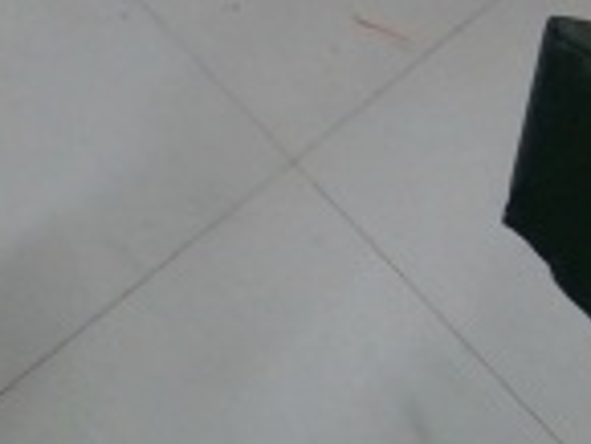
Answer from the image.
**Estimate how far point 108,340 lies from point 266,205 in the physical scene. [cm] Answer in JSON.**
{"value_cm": 4}

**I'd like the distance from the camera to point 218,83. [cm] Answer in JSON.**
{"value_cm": 17}

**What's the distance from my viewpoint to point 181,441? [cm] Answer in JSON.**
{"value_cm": 14}

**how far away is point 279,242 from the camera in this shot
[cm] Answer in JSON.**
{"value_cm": 16}

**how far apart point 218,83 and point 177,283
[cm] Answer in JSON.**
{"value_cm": 4}

